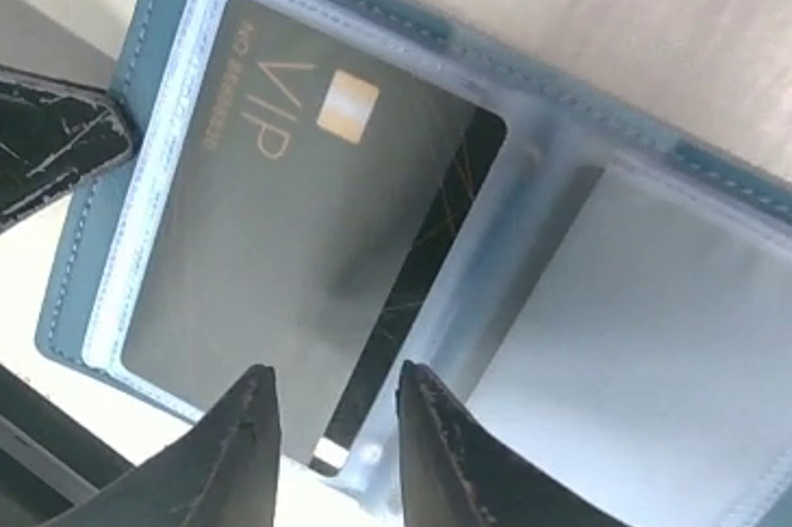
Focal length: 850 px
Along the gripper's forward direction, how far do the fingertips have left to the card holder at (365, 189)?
34 millimeters

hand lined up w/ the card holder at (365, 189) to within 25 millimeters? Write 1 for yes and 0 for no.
1

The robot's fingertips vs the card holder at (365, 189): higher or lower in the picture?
lower

